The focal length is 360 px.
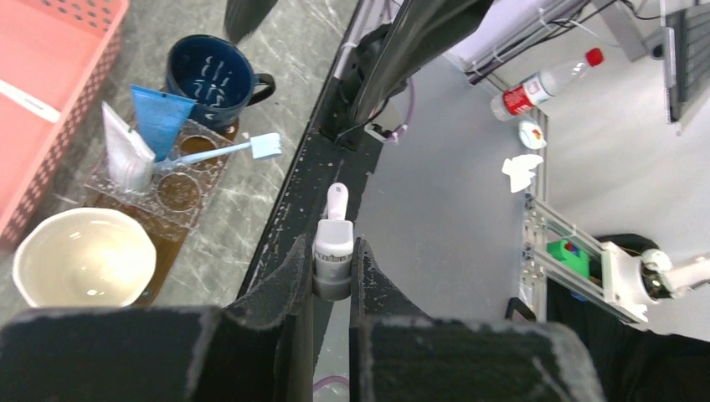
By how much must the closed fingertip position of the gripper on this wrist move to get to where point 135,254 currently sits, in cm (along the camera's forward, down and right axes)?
(14.2, 2.4, -17.2)

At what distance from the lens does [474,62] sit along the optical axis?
819 mm

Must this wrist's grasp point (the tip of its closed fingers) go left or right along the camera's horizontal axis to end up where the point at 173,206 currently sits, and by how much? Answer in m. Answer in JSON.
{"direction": "left", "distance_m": 0.159}

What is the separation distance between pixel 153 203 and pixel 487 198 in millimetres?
616

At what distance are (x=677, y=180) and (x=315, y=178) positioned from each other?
1235 mm

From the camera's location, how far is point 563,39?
762 mm

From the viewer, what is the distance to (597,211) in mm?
1337

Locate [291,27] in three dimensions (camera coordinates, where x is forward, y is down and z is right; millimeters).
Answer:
(599, -293, -104)

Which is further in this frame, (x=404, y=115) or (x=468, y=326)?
(x=404, y=115)

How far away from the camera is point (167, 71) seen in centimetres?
35.4

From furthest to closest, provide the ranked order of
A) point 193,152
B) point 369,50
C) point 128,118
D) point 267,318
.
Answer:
point 369,50, point 128,118, point 193,152, point 267,318

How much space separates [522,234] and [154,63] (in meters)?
0.729

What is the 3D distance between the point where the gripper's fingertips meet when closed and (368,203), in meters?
0.427

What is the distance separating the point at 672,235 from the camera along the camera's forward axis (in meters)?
1.315

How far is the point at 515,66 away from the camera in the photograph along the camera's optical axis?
33.55 inches

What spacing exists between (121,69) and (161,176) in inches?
8.26

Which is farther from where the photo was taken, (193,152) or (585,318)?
(585,318)

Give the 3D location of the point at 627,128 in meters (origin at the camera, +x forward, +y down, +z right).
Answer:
(1.001, -0.209, 0.766)

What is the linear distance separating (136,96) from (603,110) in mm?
1092

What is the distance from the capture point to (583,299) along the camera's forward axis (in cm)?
83.5

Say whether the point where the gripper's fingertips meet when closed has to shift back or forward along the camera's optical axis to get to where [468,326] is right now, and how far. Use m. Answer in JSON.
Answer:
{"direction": "back", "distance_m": 0.116}

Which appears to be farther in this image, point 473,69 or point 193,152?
point 473,69

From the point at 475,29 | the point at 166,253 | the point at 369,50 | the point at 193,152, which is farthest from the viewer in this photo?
the point at 369,50

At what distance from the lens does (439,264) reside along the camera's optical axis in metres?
0.617

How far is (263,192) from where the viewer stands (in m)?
0.492

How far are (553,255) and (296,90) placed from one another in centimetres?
65.0

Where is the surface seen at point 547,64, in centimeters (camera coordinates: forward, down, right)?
(82.3, -31.8, 44.3)
